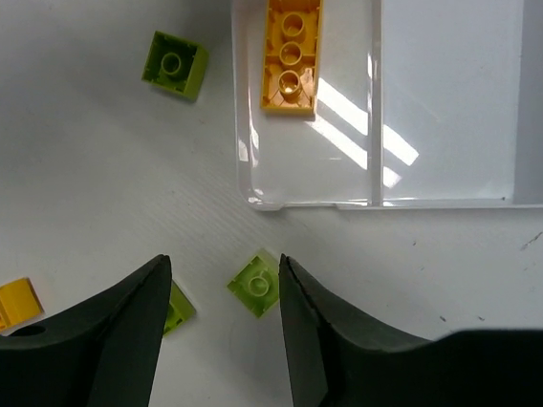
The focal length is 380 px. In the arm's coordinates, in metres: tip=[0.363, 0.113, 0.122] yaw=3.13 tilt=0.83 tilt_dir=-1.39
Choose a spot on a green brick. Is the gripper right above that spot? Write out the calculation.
Green brick: pixel (181, 310)
Where the gripper would land: (263, 236)
Offset right in the image ≈ -0.054 m
Offset up in the image ≈ -0.052 m
Image right, in the arm's axes = (cos(yaw), sin(yaw)) = (cos(3.13), sin(3.13)) = (-1.000, 0.012)
Image up, in the arm's axes = (-sin(yaw), cos(yaw)) = (-0.012, -1.000)
Move = offset right × image right + offset up × image up = -0.054 × (-1.000, 0.012) + (-0.052) × (-0.012, -1.000) = (0.055, 0.051) m
New position = tip + move = (0.363, 0.113) + (0.055, 0.051) = (0.418, 0.164) m
Distance to move = √(0.055² + 0.051²) = 0.075 m
Lined up (within 0.02 m)? 0.075 ≥ 0.02, so no
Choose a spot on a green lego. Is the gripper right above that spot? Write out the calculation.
Green lego: pixel (175, 69)
Where the gripper would land: (263, 236)
Offset right in the image ≈ -0.057 m
Offset up in the image ≈ 0.110 m
Image right, in the arm's axes = (cos(yaw), sin(yaw)) = (cos(3.13), sin(3.13)) = (-1.000, 0.012)
Image up, in the arm's axes = (-sin(yaw), cos(yaw)) = (-0.012, -1.000)
Move = offset right × image right + offset up × image up = -0.057 × (-1.000, 0.012) + 0.110 × (-0.012, -1.000) = (0.056, -0.111) m
New position = tip + move = (0.363, 0.113) + (0.056, -0.111) = (0.419, 0.002) m
Distance to move = √(0.056² + (-0.111)²) = 0.124 m
Lined up (within 0.02 m)? 0.124 ≥ 0.02, so no
